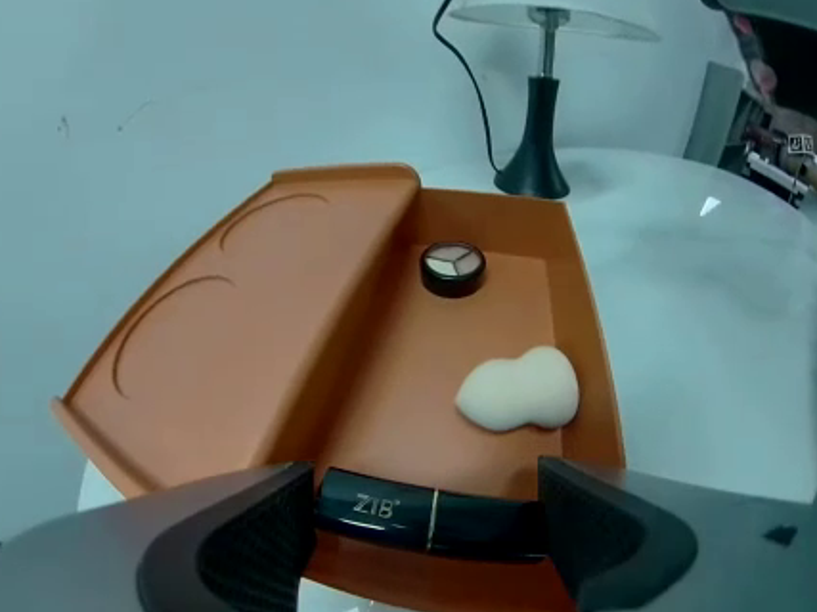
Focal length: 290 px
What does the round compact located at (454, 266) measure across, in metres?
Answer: About 0.045 metres across.
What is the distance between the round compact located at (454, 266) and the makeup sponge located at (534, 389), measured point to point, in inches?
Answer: 4.4 inches or so.
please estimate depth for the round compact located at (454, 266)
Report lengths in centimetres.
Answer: I'd say 21.0 centimetres.
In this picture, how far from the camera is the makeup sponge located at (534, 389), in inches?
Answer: About 5.4 inches.
